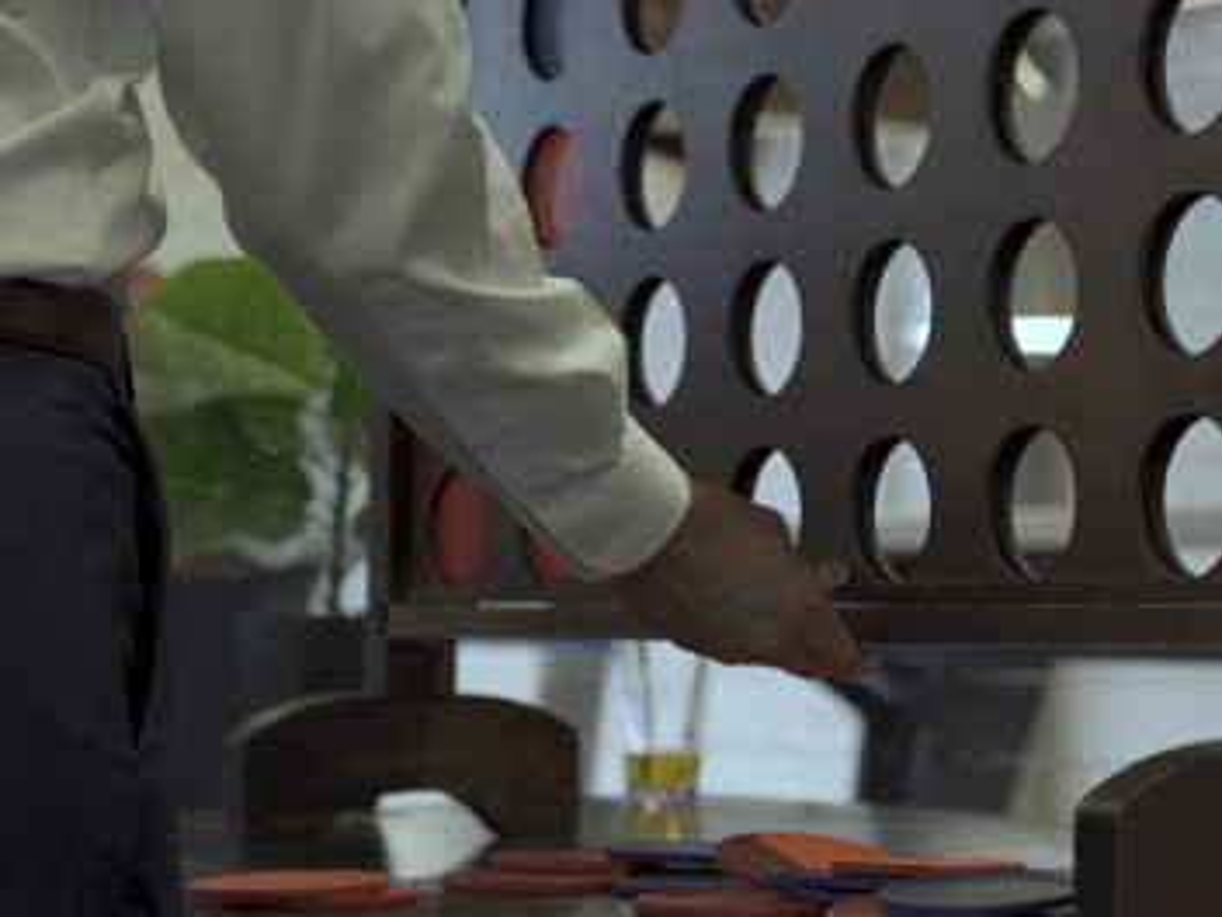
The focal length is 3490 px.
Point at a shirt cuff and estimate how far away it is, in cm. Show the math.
Pixel: (616, 512)
Endpoints: (560, 557), (675, 463)
Size in pixels = sqrt((675 - 560)^2 + (557 - 463)^2) = 149 px
Physical size: about 8.6 cm
Depth = focal length * physical size / size in pixels = 3490 * 8.6 / 149 = 201.4 cm
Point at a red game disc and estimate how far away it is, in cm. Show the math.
Pixel: (289, 887)
Endpoints: (189, 887), (387, 880)
Size in pixels = sqrt((387 - 189)^2 + (887 - 880)^2) = 198 px
Physical size: about 12.1 cm
Depth = focal length * physical size / size in pixels = 3490 * 12.1 / 198 = 213.3 cm
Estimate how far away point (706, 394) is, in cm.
230.9
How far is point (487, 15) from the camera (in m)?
2.571
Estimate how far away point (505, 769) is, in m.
2.687
